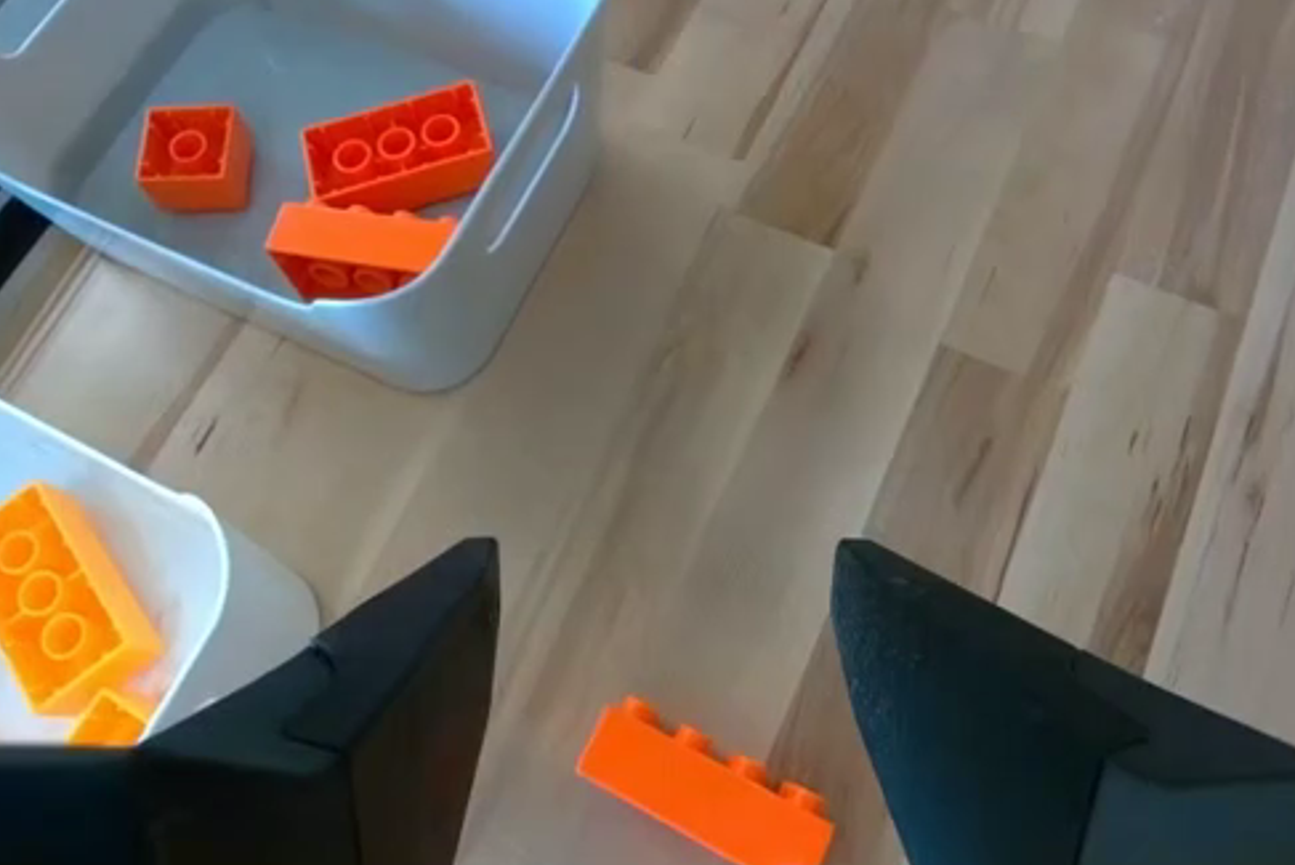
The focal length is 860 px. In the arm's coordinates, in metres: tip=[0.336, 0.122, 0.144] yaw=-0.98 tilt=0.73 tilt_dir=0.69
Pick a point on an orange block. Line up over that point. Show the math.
Orange block: pixel (658, 767)
Where the gripper would land: (683, 694)
Error right in the image: about -0.007 m
Error up in the image: about -0.021 m
Image right, in the arm's axes = (cos(yaw), sin(yaw)) = (cos(-0.98), sin(-0.98)) = (0.557, -0.830)
Image up, in the arm's axes = (-sin(yaw), cos(yaw)) = (0.830, 0.557)
Move = error right * image right + error up * image up = -0.007 * (0.557, -0.830) + (-0.021) * (0.830, 0.557) = (-0.021, -0.006) m
New position = tip + move = (0.336, 0.122) + (-0.021, -0.006) = (0.315, 0.116) m
Distance to move = sqrt((-0.021)^2 + (-0.006)^2) = 0.022 m
Already lined up (within 0.02 m)? 0.022 >= 0.02, so no
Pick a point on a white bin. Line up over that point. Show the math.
White bin: pixel (304, 35)
Where the gripper would land: (683, 694)
Error right in the image: about -0.142 m
Error up in the image: about 0.251 m
Image right, in the arm's axes = (cos(yaw), sin(yaw)) = (cos(-0.98), sin(-0.98)) = (0.557, -0.830)
Image up, in the arm's axes = (-sin(yaw), cos(yaw)) = (0.830, 0.557)
Move = error right * image right + error up * image up = -0.142 * (0.557, -0.830) + 0.251 * (0.830, 0.557) = (0.129, 0.258) m
New position = tip + move = (0.336, 0.122) + (0.129, 0.258) = (0.465, 0.380) m
Distance to move = sqrt(0.129^2 + 0.258^2) = 0.288 m
Already lined up (within 0.02 m)? 0.288 >= 0.02, so no
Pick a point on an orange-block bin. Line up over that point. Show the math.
Orange-block bin: pixel (397, 158)
Where the gripper would land: (683, 694)
Error right in the image: about -0.092 m
Error up in the image: about 0.174 m
Image right, in the arm's axes = (cos(yaw), sin(yaw)) = (cos(-0.98), sin(-0.98)) = (0.557, -0.830)
Image up, in the arm's axes = (-sin(yaw), cos(yaw)) = (0.830, 0.557)
Move = error right * image right + error up * image up = -0.092 * (0.557, -0.830) + 0.174 * (0.830, 0.557) = (0.093, 0.173) m
New position = tip + move = (0.336, 0.122) + (0.093, 0.173) = (0.429, 0.295) m
Distance to move = sqrt(0.093^2 + 0.173^2) = 0.196 m
Already lined up (within 0.02 m)? 0.196 >= 0.02, so no
